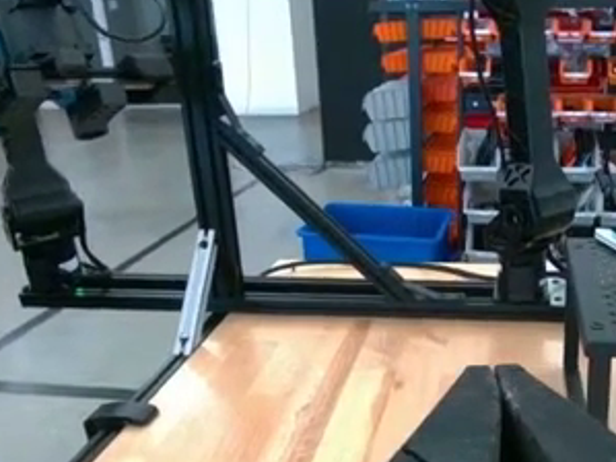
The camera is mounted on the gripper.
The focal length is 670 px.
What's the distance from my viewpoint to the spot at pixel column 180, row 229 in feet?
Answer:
Looks like 12.6 feet.
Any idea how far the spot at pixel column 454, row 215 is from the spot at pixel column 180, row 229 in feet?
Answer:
Estimated: 5.9 feet.
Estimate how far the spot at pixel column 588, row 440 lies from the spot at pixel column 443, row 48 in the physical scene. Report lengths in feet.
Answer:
Roughly 9.4 feet in a straight line.
